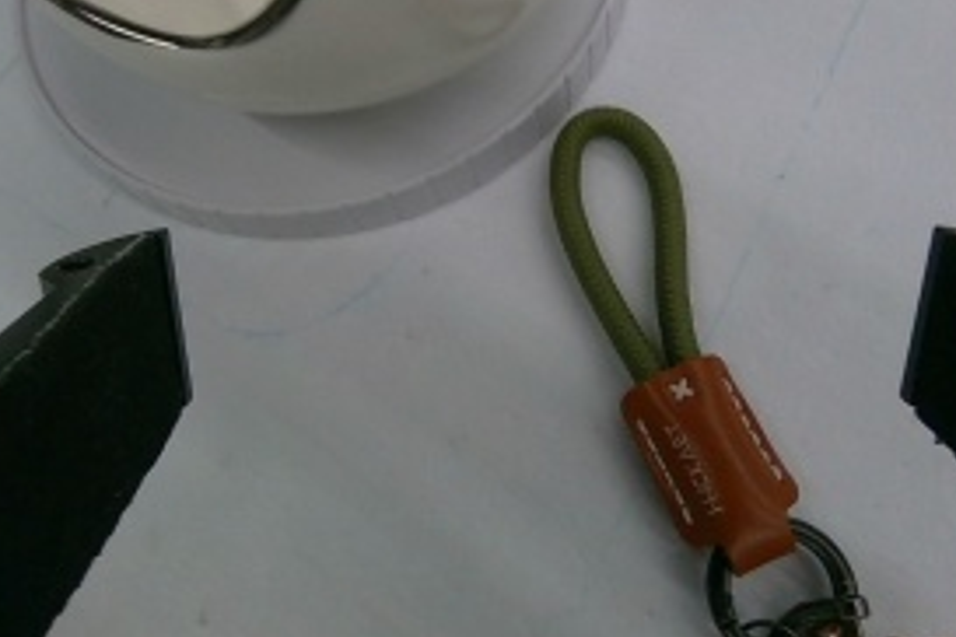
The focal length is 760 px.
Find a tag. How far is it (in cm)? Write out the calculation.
Pixel: (726, 484)
Edge pixels: (664, 492), (767, 441)
Apparent size = sqrt((767 - 664)^2 + (492 - 441)^2) = 115 px
Actual size ≈ 2.3 cm
Depth = focal length * actual size / apparent size = 760 * 2.3 / 115 = 15.2 cm
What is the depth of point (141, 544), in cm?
16.4
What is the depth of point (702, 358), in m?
0.15
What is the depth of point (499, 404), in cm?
16.7
